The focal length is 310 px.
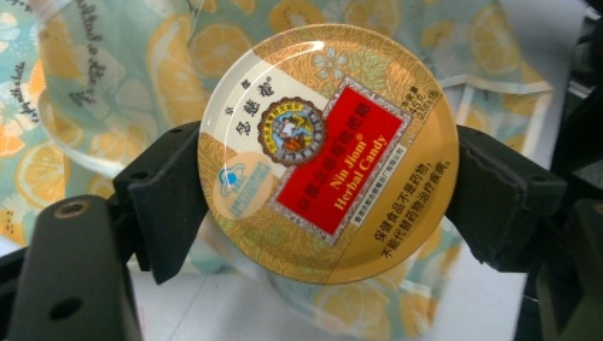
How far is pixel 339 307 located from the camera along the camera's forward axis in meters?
0.197

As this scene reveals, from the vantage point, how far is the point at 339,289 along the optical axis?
20.0cm

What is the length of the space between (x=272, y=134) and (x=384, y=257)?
4.1 cm

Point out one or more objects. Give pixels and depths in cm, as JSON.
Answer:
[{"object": "round gold candy tin", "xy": [327, 152], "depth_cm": 7.5}]

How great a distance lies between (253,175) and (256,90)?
2.1 cm

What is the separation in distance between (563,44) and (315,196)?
0.355m

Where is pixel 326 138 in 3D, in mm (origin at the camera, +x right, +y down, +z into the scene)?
(6, -8, 75)

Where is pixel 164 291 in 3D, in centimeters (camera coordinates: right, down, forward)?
(-8.2, 7.3, 18.4)

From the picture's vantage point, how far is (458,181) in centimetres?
8.3

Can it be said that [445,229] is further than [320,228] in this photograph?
Yes

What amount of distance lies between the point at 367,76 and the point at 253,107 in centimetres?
2.9

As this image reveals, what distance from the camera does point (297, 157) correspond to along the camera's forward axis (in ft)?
0.245

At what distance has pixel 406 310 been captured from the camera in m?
0.202

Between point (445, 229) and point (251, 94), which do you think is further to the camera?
point (445, 229)

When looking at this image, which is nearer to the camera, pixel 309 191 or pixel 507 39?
pixel 309 191

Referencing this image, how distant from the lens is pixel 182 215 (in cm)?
7.6

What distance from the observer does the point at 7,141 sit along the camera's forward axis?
193 millimetres

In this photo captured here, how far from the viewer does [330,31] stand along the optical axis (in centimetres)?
7.5
